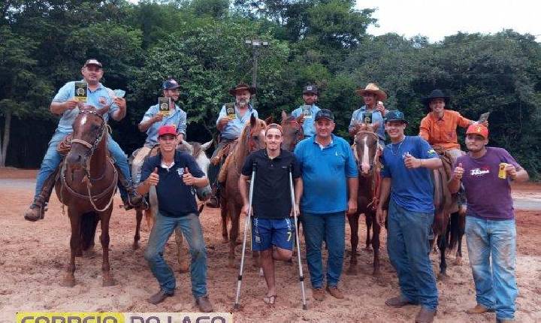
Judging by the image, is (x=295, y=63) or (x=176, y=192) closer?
(x=176, y=192)

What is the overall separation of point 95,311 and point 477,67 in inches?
951

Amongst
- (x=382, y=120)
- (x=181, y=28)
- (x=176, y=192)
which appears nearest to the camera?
(x=176, y=192)

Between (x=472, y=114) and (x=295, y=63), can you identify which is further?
(x=295, y=63)

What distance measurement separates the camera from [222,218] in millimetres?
9547

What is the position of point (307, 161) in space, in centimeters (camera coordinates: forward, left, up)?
(594, -50, 1)

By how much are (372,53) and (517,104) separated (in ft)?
29.9

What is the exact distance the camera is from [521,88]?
2364cm

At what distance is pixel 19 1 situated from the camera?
2277 cm

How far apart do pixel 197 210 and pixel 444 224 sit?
3910mm

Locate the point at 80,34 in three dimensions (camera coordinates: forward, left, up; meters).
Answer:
(23.36, 10.05, 6.72)

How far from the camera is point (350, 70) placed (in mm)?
30281

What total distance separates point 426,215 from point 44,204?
543 cm

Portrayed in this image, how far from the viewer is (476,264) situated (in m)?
5.50

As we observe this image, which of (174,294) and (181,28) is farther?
(181,28)

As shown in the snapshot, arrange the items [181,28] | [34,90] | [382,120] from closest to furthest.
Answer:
[382,120], [34,90], [181,28]

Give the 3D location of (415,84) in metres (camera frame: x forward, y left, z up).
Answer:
(25.19, -8.23, 4.38)

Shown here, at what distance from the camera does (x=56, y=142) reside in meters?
6.62

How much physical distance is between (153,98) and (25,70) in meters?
6.56

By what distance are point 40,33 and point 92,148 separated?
69.8 ft

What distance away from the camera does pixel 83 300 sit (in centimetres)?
592

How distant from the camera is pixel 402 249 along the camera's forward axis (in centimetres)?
575

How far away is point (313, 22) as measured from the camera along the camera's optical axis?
34.2 m
